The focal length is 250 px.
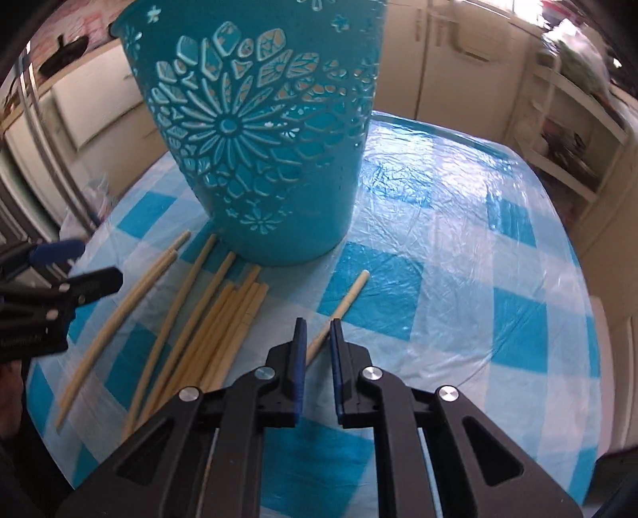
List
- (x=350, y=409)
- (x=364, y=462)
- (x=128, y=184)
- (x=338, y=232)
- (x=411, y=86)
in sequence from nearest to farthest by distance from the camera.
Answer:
(x=350, y=409) → (x=364, y=462) → (x=338, y=232) → (x=411, y=86) → (x=128, y=184)

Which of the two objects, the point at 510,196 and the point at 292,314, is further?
the point at 510,196

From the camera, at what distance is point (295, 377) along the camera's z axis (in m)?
0.08

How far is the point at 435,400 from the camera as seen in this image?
6.5 centimetres

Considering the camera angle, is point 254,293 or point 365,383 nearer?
point 365,383

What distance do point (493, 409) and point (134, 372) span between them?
217 mm

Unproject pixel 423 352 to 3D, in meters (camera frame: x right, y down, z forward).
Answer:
(0.058, 0.047, 0.120)

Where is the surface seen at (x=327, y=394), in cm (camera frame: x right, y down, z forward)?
(0.4, 6.4, 11.1)

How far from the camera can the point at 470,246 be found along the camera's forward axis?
0.16 m

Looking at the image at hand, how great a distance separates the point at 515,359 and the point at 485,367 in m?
0.03

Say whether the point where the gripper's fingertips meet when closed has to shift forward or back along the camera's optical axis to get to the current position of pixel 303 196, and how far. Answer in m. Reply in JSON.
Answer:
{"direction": "back", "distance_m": 0.020}

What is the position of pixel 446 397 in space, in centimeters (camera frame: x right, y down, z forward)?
(4.1, 4.2, 6.3)

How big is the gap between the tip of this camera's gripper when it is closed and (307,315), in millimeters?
13

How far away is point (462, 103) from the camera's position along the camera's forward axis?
628 mm

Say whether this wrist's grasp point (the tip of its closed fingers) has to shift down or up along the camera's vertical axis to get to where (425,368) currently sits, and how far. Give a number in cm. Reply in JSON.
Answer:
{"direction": "down", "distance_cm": 1.8}

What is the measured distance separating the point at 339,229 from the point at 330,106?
0.274 ft

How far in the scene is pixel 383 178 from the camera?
0.20 m

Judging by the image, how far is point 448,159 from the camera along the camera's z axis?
221 millimetres

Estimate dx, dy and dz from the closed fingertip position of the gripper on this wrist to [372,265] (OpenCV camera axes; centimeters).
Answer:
(3.3, -3.7, 2.4)

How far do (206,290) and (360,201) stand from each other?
130mm

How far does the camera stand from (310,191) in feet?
0.35

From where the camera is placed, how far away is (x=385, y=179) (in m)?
0.20

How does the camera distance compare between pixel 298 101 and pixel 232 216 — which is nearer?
pixel 298 101

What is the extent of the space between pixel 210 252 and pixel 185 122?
4.25 inches

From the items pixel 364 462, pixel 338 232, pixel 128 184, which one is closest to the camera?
pixel 364 462

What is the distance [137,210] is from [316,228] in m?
0.20

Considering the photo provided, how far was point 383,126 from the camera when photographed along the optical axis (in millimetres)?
257
